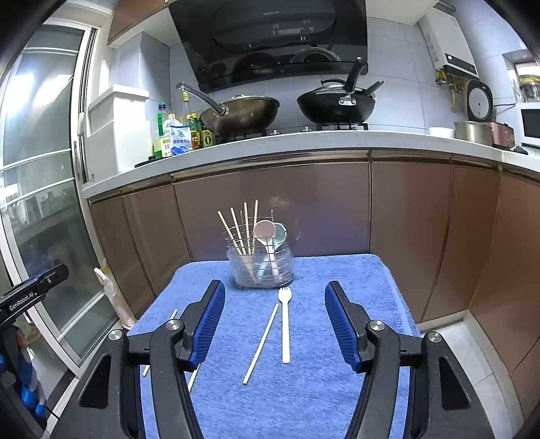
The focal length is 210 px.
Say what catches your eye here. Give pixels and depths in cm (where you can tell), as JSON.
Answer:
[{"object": "clear utensil holder", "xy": [260, 267]}, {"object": "chopstick", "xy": [262, 343], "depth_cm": 31.8}, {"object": "white fork", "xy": [286, 328], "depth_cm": 34.2}]

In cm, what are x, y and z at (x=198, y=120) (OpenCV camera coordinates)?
(-38.4, -55.1, 88.6)

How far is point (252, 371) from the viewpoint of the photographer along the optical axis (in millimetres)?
264

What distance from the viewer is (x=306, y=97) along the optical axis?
2.069 feet

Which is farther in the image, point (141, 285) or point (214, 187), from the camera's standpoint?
point (141, 285)

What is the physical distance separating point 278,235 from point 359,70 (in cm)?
49.7

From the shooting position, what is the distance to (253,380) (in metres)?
0.249

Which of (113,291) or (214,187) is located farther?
(113,291)

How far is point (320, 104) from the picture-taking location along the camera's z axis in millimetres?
624

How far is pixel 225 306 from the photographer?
0.422m

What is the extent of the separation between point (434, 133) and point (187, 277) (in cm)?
125.8

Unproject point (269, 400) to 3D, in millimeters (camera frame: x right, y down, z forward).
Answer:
(-8, 232, 214)

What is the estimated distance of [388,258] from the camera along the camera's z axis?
1.853 feet

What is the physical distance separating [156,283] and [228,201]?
0.482 m

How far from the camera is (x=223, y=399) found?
0.217 metres

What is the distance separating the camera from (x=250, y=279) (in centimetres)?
46.6

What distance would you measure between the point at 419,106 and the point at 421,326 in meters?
1.126

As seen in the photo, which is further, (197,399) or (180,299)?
(180,299)
